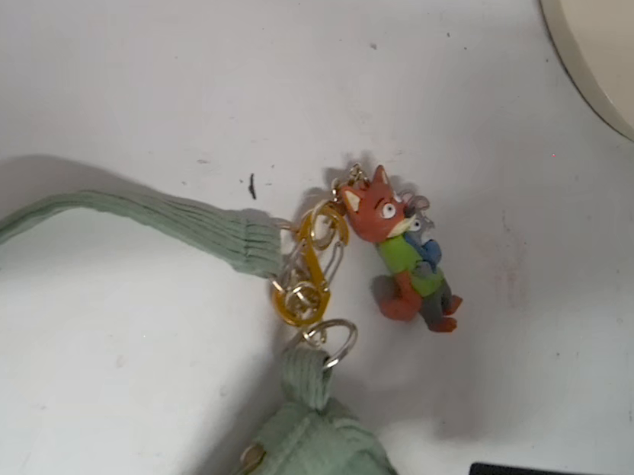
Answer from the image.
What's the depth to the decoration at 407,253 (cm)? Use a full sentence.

In camera coordinates, the decoration at 407,253 has a depth of 26.0 cm.

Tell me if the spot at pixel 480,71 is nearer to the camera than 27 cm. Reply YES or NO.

NO

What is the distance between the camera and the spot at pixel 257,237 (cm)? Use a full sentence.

The estimated depth of the spot at pixel 257,237 from the camera is 23.1 cm.

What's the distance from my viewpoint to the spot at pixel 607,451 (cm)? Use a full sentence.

The spot at pixel 607,451 sits 36.2 cm from the camera.

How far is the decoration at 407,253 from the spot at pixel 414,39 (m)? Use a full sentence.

The distance separating the decoration at 407,253 and the spot at pixel 414,39 is roughly 0.116 m.

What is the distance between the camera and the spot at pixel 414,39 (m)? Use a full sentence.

From where the picture was taken, the spot at pixel 414,39 is about 0.305 m away.

